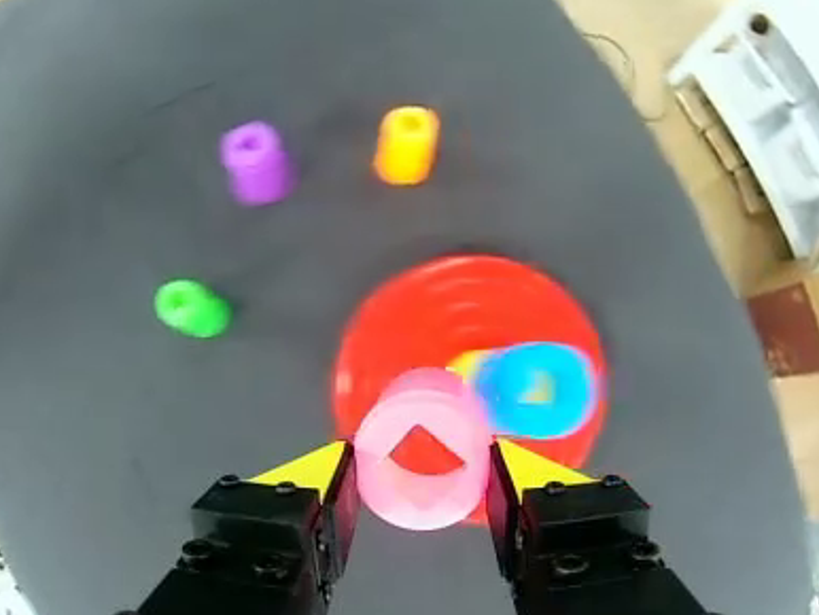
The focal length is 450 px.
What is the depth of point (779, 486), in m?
0.301
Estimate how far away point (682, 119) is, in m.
1.327
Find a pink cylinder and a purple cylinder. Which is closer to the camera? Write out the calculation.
Pink cylinder: pixel (421, 503), depth ~ 11.3 cm
Purple cylinder: pixel (255, 162), depth ~ 24.3 cm
Depths: 11.3 < 24.3
Answer: pink cylinder
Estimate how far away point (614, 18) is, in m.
1.401
